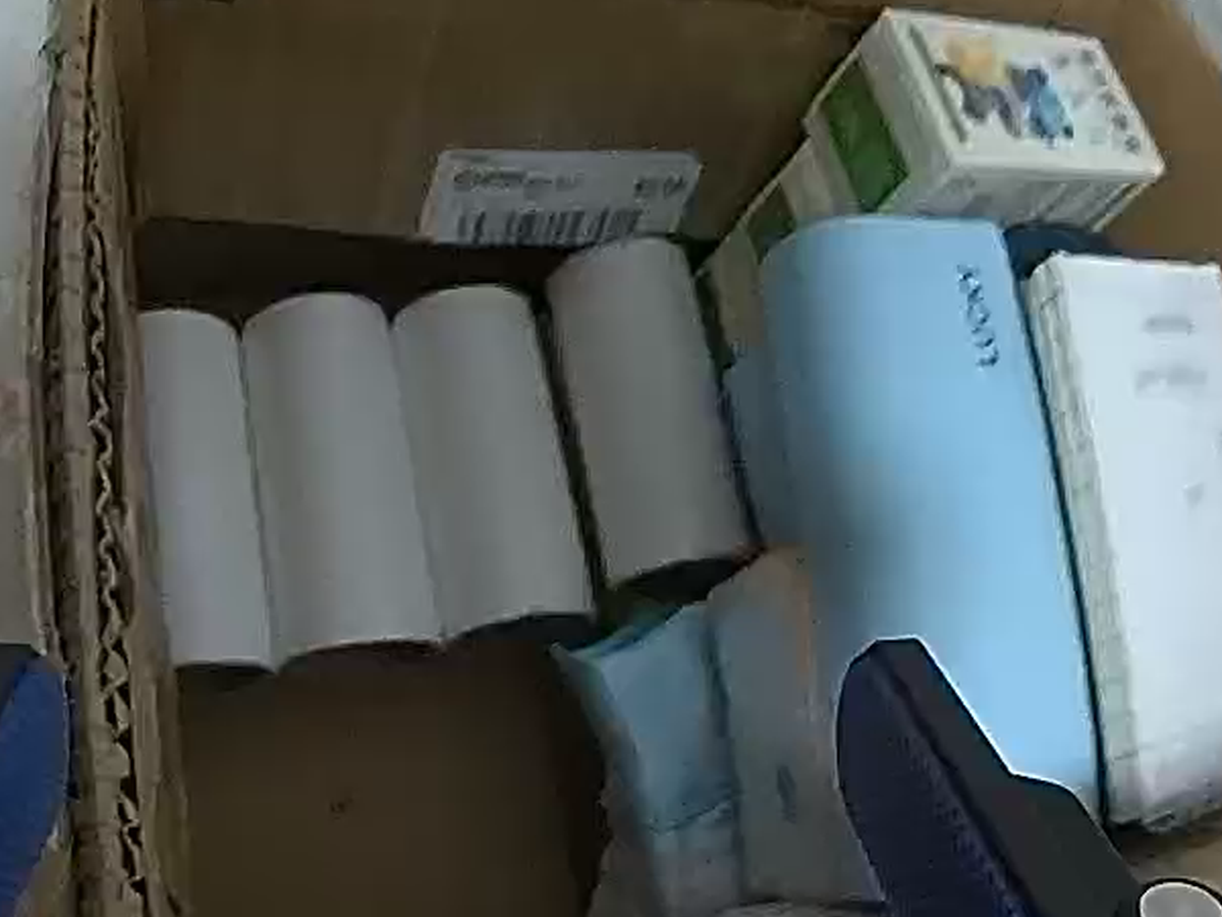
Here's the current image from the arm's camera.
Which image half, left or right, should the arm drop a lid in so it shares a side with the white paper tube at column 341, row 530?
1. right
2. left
2. left
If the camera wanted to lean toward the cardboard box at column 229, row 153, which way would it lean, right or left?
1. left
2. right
1. left
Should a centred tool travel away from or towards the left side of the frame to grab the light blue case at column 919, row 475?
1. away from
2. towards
1. away from
